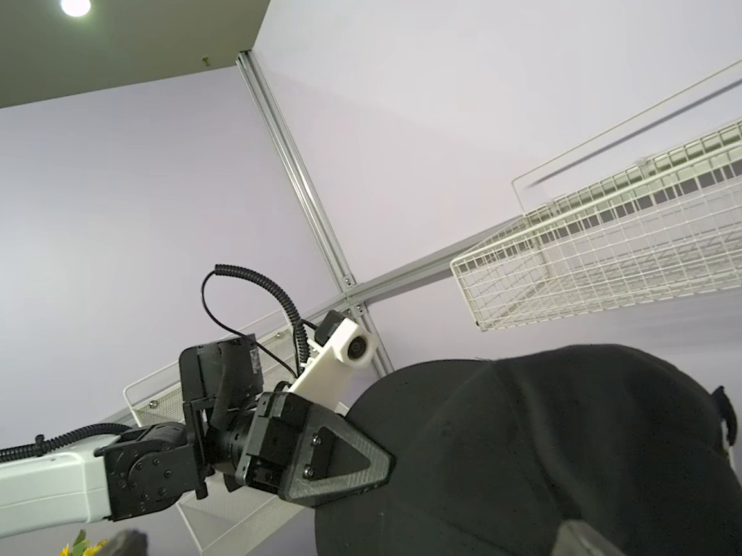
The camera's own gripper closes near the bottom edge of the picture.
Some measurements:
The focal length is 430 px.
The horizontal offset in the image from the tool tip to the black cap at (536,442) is seven centimetres right.
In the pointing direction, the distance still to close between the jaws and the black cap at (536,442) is seven centimetres.
